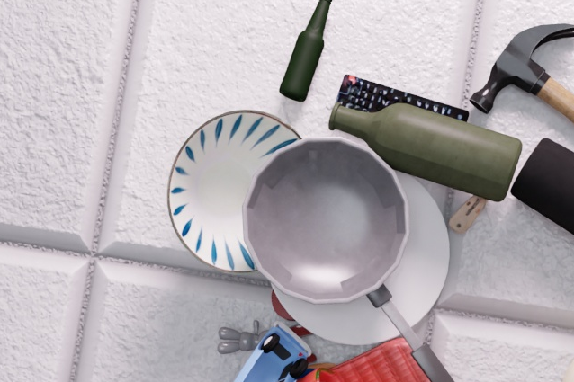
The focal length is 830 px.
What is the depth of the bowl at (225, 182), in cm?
90.7
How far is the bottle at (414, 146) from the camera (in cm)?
89.4
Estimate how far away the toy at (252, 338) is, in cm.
93.3
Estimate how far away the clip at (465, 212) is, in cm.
93.3
